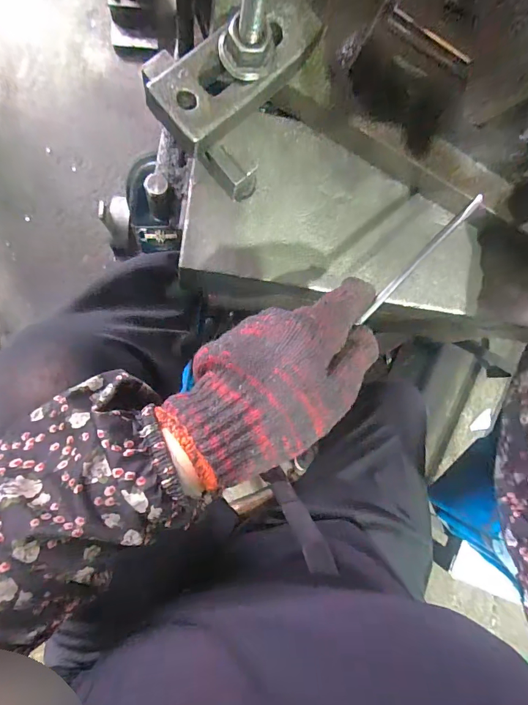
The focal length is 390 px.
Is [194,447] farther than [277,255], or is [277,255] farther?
[277,255]

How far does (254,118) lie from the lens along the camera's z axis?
330mm

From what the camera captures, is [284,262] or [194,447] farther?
[284,262]

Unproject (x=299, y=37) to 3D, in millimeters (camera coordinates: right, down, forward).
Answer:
(25, -226, 288)

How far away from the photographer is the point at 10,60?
3.341 feet

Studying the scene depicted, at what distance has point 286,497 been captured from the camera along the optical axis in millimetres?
419

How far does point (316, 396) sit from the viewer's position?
0.211 m

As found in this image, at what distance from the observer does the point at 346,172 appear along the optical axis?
13.69 inches

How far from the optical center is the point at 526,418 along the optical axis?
0.999ft

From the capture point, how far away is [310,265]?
340 millimetres

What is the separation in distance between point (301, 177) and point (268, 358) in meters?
0.204

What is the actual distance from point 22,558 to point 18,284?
40.81 inches

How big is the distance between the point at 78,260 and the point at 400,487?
2.991 feet

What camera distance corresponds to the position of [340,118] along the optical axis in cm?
32.4

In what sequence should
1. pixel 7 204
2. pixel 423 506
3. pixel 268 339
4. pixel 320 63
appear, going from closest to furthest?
pixel 268 339, pixel 320 63, pixel 423 506, pixel 7 204

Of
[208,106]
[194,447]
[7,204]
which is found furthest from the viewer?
[7,204]

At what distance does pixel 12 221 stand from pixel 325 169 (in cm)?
100.5

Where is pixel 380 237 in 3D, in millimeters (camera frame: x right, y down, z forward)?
(103, -102, 354)

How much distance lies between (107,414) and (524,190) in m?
0.373

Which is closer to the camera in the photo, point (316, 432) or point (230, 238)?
point (316, 432)

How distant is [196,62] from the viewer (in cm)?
27.5

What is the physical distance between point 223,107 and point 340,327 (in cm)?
18.0

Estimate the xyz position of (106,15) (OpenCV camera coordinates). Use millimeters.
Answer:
(-428, -908, 1070)
